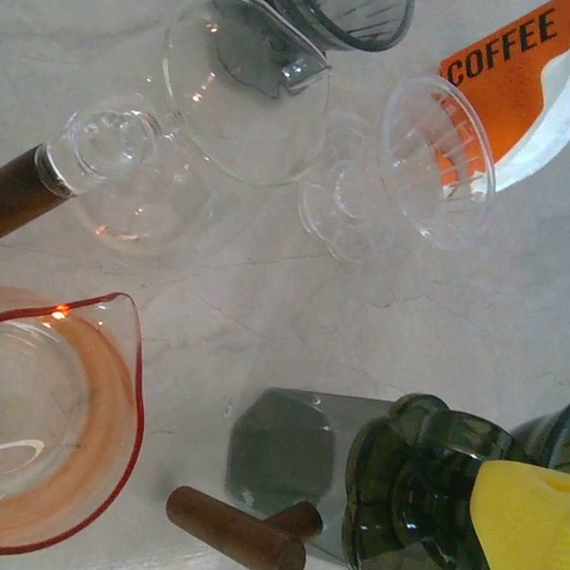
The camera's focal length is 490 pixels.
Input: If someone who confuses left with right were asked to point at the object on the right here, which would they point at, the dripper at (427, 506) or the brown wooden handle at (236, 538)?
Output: The brown wooden handle.
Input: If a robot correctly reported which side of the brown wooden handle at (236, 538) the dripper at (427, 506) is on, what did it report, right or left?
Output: Right.
